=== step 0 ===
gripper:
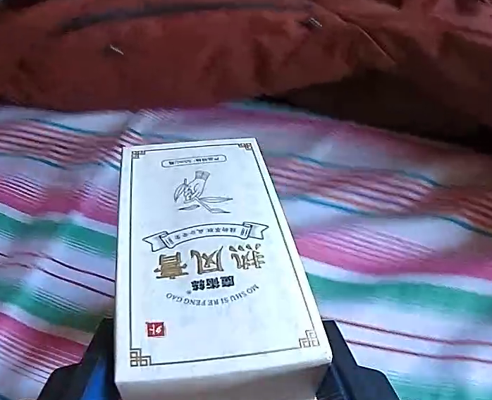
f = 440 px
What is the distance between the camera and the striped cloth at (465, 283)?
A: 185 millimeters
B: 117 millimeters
A
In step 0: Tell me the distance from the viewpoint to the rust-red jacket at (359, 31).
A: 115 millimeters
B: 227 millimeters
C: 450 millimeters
B
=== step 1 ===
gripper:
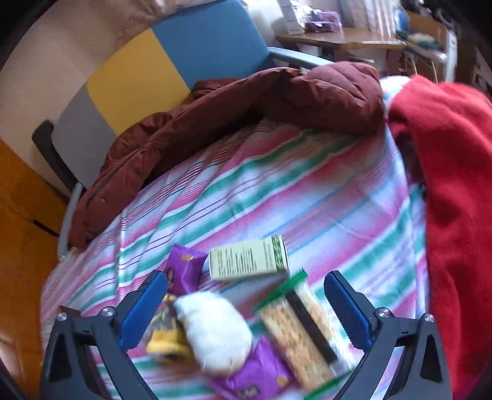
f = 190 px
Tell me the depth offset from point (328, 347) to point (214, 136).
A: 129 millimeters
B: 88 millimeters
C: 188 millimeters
C
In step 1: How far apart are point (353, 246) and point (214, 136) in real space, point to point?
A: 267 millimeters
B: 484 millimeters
A
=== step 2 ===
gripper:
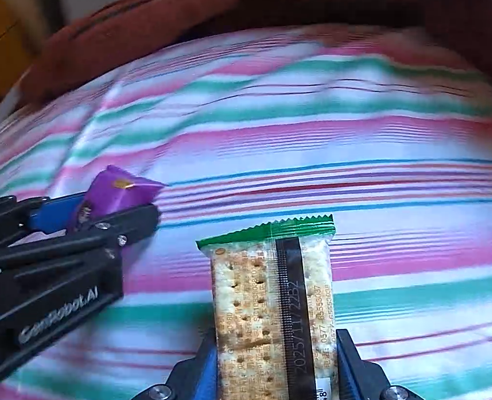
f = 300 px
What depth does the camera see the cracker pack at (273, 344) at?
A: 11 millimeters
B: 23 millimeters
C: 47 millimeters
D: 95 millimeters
D
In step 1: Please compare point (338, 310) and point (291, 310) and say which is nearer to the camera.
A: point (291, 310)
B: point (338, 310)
B
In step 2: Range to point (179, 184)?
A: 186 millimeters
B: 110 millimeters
A
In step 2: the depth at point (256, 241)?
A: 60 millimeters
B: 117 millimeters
B
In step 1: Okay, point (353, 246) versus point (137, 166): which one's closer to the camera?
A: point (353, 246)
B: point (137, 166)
A
